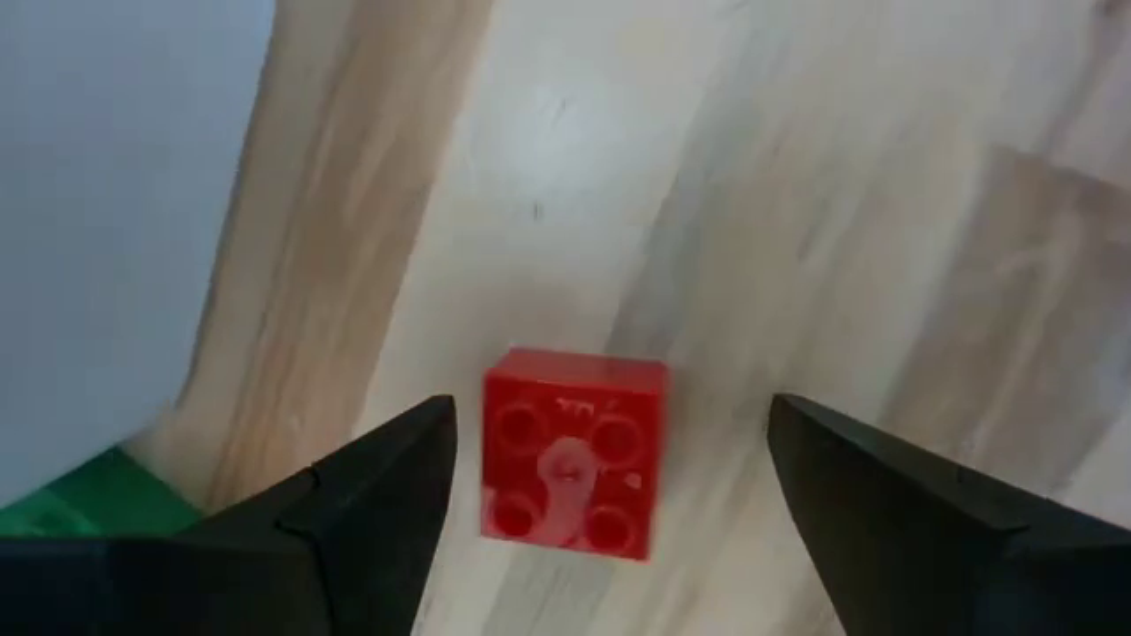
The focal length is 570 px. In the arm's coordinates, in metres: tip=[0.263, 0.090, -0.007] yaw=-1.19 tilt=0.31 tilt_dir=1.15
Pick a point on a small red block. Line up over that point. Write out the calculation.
Small red block: pixel (575, 453)
Spot straight below the gripper: (622, 423)
Error right in the picture: about -0.006 m
Error up in the picture: about -0.002 m
Picture right, in the arm's axes = (cos(yaw), sin(yaw)) = (cos(-1.19), sin(-1.19)) = (0.372, -0.928)
Picture up, in the arm's axes = (-sin(yaw), cos(yaw)) = (0.928, 0.372)
Move = error right * picture right + error up * picture up = -0.006 * (0.372, -0.928) + (-0.002) * (0.928, 0.372) = (-0.004, 0.005) m
Goal = tip + move = (0.263, 0.090) + (-0.004, 0.005) = (0.259, 0.095) m
Distance to move = sqrt((-0.004)^2 + 0.005^2) = 0.006 m
Lined up already (within 0.02 m)? 0.006 < 0.02, so yes
